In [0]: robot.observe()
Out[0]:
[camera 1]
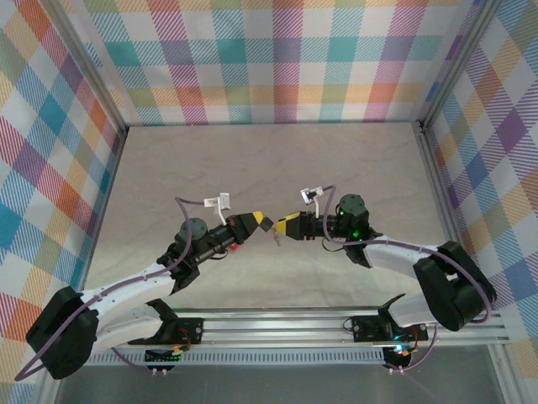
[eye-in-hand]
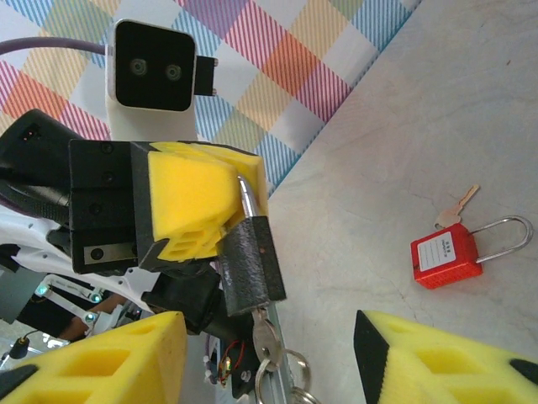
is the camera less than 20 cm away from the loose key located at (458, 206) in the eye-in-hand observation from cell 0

no

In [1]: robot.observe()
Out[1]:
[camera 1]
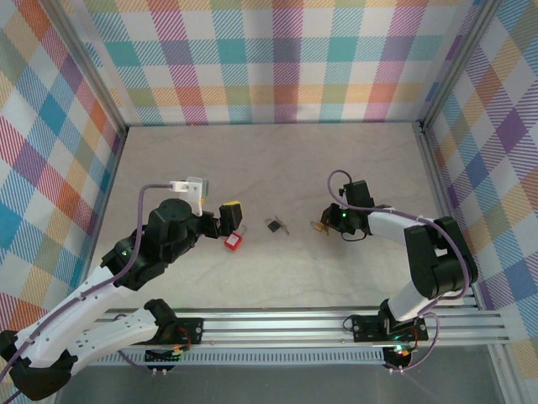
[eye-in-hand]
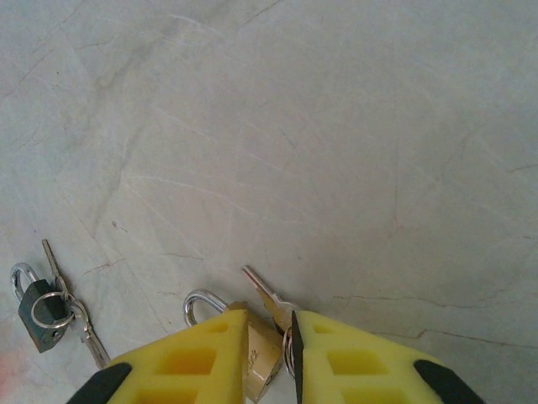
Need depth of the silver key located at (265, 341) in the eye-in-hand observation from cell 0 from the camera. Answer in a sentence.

The silver key located at (265, 341) in the eye-in-hand observation from cell 0 sits about 11.1 cm away.

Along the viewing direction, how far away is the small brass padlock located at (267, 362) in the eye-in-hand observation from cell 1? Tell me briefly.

Estimated at 10.4 cm.

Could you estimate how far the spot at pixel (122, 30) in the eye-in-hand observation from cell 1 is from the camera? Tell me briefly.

Close to 13.5 cm.

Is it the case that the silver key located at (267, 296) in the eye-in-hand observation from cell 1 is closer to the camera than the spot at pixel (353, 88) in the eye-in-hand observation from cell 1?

no

